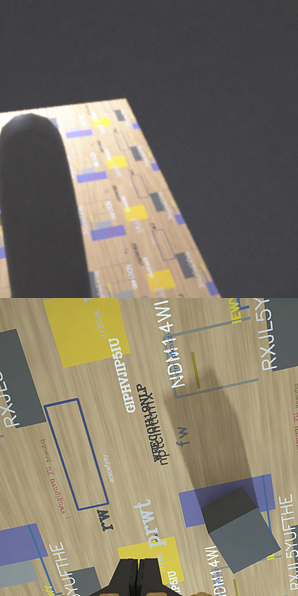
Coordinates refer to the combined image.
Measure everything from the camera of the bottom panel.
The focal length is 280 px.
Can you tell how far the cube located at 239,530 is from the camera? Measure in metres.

approximately 0.169 m

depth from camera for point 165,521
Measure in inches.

approximately 8.2 in

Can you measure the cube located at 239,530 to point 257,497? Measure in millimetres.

approximately 42 mm

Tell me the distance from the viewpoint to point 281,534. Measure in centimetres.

approximately 20.7 cm

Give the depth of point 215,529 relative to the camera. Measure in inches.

approximately 6.7 in

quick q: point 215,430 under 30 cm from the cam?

yes

